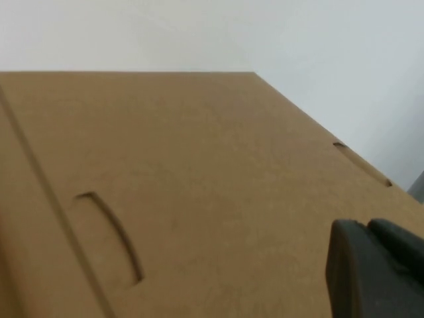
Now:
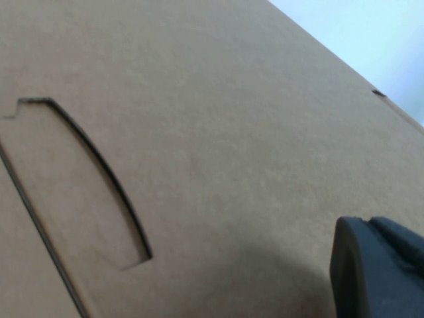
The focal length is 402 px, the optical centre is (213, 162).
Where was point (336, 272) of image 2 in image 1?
on the gripper
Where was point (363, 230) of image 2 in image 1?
on the gripper
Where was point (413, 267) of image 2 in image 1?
on the gripper
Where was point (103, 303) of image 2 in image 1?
out of view
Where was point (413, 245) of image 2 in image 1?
on the gripper
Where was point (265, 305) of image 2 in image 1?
out of view
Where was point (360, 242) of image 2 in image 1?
on the gripper
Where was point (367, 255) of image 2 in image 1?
on the gripper
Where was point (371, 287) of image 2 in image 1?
on the gripper
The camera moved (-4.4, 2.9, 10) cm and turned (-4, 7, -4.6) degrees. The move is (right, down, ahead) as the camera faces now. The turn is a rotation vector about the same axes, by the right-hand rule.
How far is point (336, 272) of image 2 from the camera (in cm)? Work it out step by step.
Match in image 1: it moves with the camera, so can't triangulate
Estimated depth ≈ 11.3 cm
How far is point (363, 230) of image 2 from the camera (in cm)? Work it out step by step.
Match in image 1: it moves with the camera, so can't triangulate
Estimated depth ≈ 10.6 cm
